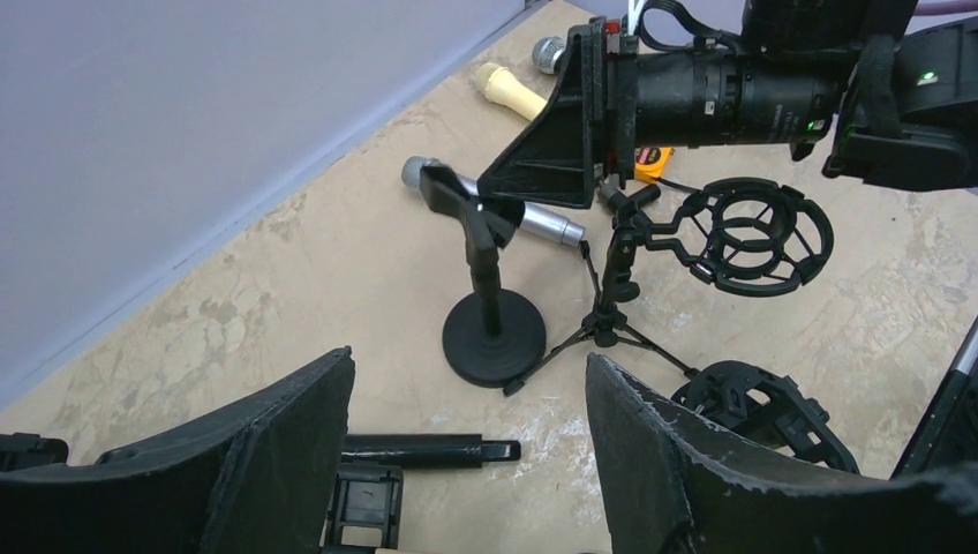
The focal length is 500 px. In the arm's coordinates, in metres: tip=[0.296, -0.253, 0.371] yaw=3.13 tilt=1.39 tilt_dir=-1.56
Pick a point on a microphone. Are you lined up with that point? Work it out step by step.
Microphone: at (543, 218)
Going straight down, the gripper lands at: (518, 510)
Offset right in the image: about 0.036 m
Offset up in the image: about 0.302 m
Image right, in the arm's axes = (cos(yaw), sin(yaw)) = (cos(3.13), sin(3.13)) = (-1.000, 0.012)
Image up, in the arm's axes = (-sin(yaw), cos(yaw)) = (-0.012, -1.000)
Move = offset right * image right + offset up * image up = 0.036 * (-1.000, 0.012) + 0.302 * (-0.012, -1.000) = (-0.040, -0.302) m
Target = tip + move = (0.296, -0.253) + (-0.040, -0.302) = (0.256, -0.555) m
Distance to move = sqrt((-0.040)^2 + (-0.302)^2) = 0.305 m
Lined up (within 0.02 m)? 0.305 >= 0.02, so no
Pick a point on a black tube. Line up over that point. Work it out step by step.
Black tube: at (415, 449)
Going straight down, the gripper lands at: (518, 510)
Offset right in the image: about -0.092 m
Offset up in the image: about 0.049 m
Image right, in the arm's axes = (cos(yaw), sin(yaw)) = (cos(3.13), sin(3.13)) = (-1.000, 0.012)
Image up, in the arm's axes = (-sin(yaw), cos(yaw)) = (-0.012, -1.000)
Move = offset right * image right + offset up * image up = -0.092 * (-1.000, 0.012) + 0.049 * (-0.012, -1.000) = (0.091, -0.050) m
Target = tip + move = (0.296, -0.253) + (0.091, -0.050) = (0.387, -0.303) m
Distance to move = sqrt(0.091^2 + (-0.050)^2) = 0.104 m
Already lined up (within 0.02 m)? 0.104 >= 0.02, so no
